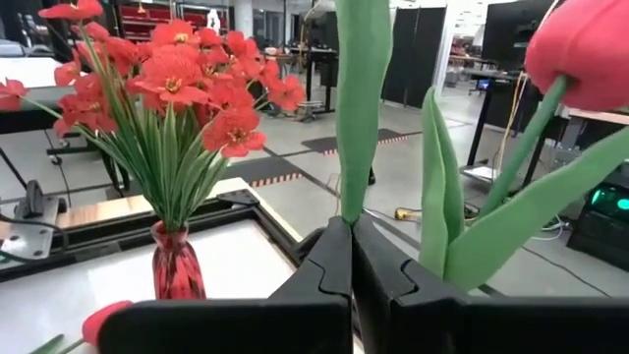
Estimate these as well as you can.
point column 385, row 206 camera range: 2.4 meters
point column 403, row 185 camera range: 2.8 meters
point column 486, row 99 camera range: 2.7 meters
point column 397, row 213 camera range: 2.3 meters
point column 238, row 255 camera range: 0.5 meters
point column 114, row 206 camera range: 0.6 meters
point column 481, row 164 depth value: 3.1 meters
